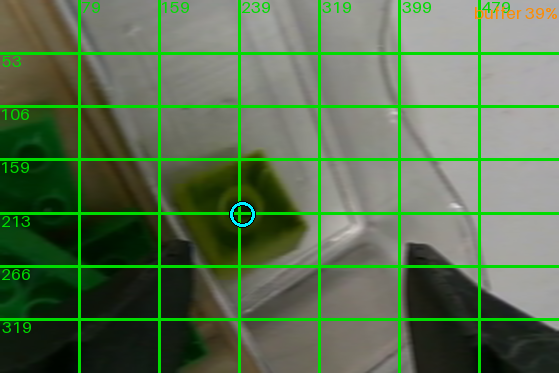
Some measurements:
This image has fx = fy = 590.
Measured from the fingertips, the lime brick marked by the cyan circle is five centimetres away.
